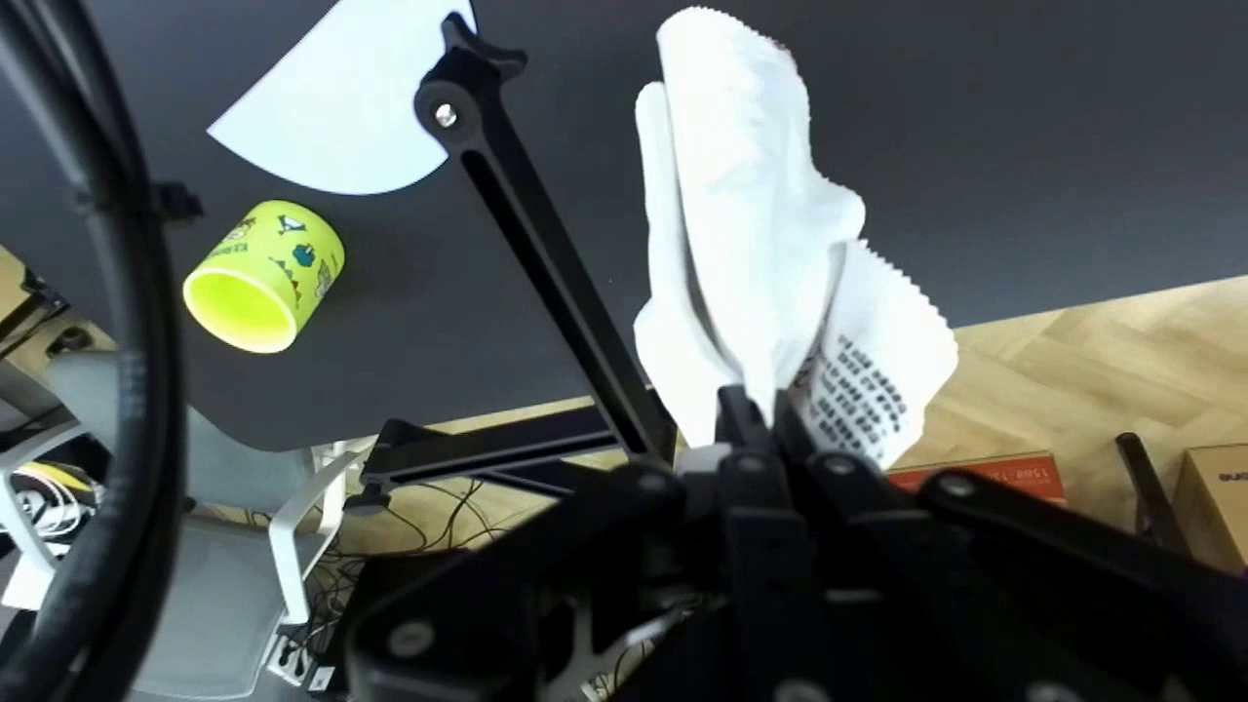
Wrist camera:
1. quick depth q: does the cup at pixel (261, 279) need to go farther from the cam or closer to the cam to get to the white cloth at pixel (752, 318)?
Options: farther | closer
closer
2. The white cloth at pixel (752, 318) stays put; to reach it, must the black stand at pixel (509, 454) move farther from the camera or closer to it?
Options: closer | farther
closer
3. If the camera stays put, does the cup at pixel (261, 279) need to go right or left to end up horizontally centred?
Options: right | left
right
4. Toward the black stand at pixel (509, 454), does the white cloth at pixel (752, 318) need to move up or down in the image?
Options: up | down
down
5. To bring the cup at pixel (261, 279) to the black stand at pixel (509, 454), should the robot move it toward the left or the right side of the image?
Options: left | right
right
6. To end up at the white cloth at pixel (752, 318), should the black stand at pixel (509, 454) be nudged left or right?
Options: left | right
right
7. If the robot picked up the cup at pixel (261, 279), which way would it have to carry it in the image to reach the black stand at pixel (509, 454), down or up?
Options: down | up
down
